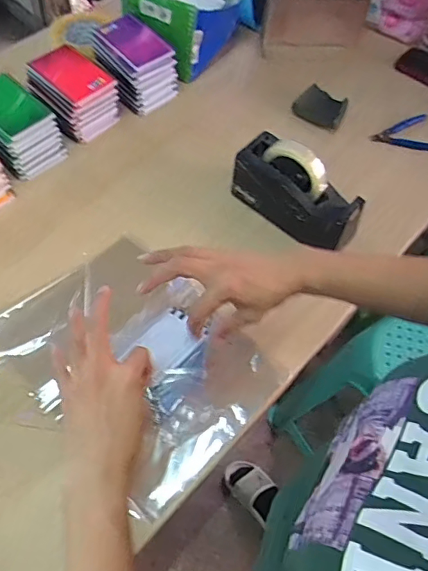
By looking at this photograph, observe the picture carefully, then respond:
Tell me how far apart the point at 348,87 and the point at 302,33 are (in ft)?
0.61

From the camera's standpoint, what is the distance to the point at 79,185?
0.85 metres

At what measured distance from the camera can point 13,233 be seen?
2.469ft

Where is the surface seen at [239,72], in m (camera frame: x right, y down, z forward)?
(0.055, -0.470, 1.048)

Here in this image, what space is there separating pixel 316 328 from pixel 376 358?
38.0cm

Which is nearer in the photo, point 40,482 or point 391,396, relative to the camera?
point 391,396

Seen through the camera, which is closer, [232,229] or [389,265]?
[389,265]

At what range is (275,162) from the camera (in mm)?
757

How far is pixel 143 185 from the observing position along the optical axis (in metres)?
0.89

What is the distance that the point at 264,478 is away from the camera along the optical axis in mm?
1498

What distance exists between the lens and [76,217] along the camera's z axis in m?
0.82

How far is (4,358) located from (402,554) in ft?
1.92

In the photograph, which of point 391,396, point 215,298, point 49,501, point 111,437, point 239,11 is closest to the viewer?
point 391,396

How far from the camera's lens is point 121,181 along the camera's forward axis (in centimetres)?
87.5

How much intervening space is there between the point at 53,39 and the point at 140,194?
0.42 meters

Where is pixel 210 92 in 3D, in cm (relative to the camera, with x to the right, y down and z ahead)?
(-0.7, -40.6, 100.2)

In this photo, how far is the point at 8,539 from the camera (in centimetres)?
57.7

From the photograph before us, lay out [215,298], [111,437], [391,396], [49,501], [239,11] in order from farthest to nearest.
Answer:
[239,11]
[49,501]
[215,298]
[111,437]
[391,396]

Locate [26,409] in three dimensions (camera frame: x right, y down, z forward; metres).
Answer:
(-0.248, 0.163, 0.635)

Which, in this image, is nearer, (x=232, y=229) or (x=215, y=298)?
(x=215, y=298)

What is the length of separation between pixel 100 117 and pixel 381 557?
0.82 m

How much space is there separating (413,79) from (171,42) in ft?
1.83

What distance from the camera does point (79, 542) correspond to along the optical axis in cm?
36.2
